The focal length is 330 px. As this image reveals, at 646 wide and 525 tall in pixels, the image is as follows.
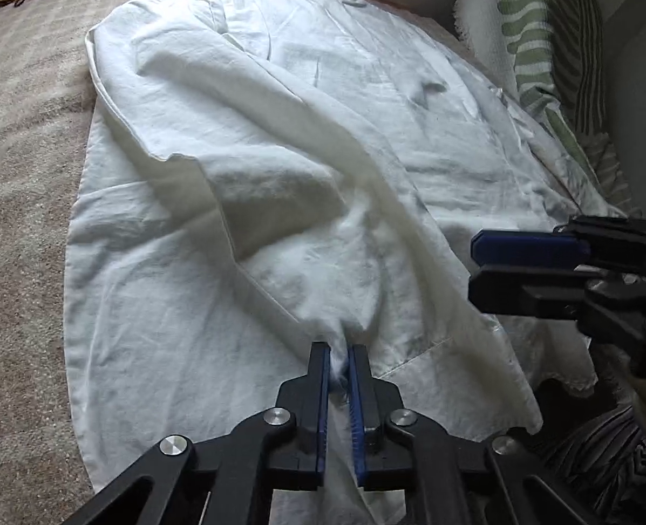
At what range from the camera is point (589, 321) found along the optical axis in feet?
0.273

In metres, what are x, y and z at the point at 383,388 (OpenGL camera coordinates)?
(0.018, -0.037, -0.092)

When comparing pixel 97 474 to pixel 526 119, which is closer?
pixel 97 474

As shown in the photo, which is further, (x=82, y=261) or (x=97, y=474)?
(x=82, y=261)

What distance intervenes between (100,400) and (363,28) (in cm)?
41.7

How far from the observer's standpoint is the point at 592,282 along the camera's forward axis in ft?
0.282

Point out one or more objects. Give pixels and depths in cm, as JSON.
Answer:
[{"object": "white shirt", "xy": [273, 150], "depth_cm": 14.0}]

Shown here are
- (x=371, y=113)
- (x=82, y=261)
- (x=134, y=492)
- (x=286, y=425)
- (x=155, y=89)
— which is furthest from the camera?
(x=371, y=113)

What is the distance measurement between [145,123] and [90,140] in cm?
3.3

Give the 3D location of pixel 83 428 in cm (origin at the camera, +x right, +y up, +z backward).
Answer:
(-8.5, -5.8, -8.4)

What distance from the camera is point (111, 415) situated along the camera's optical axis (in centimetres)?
9.0

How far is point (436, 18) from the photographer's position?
57.5 centimetres

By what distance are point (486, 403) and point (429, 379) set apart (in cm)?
3.4

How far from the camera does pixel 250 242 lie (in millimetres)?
130

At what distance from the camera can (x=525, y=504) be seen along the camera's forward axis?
0.140 ft

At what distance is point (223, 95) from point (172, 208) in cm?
7.0

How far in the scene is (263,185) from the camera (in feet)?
0.415

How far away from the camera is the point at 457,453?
2.48 inches
